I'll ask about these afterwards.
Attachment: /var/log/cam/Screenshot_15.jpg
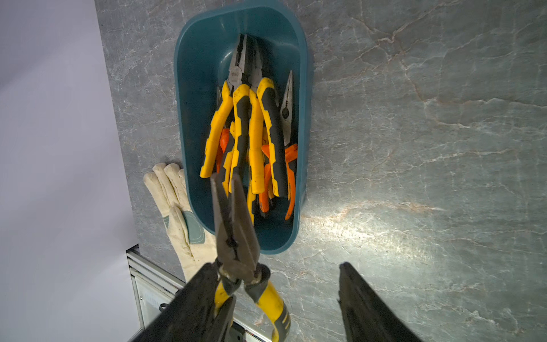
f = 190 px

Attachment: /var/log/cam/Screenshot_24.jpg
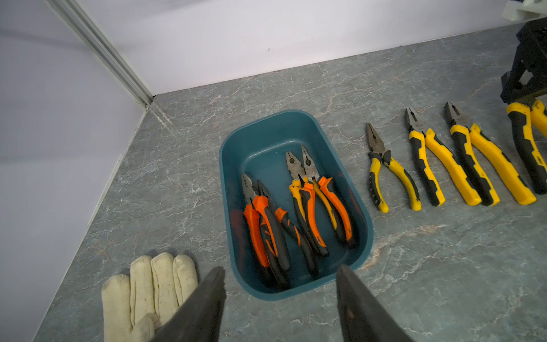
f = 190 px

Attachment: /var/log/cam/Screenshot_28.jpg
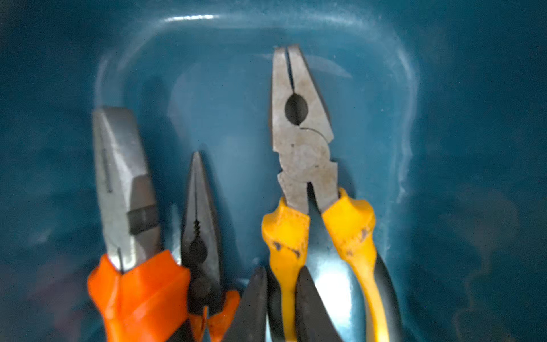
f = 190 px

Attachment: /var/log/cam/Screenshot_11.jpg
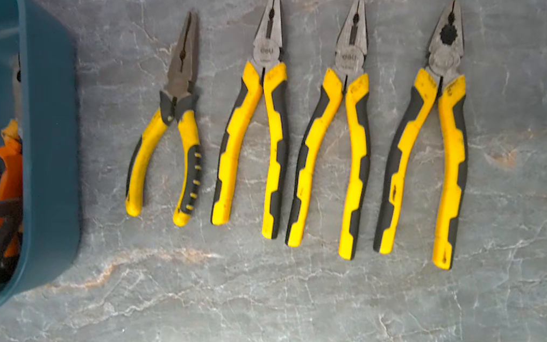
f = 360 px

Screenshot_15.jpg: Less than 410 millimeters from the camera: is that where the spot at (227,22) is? Yes
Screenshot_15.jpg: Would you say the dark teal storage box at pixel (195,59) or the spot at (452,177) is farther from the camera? dark teal storage box at pixel (195,59)
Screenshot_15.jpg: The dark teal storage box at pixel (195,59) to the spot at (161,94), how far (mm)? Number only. 149
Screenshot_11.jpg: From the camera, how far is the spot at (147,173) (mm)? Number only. 305
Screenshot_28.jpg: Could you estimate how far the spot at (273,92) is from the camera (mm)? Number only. 78
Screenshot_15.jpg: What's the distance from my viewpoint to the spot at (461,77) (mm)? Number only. 169
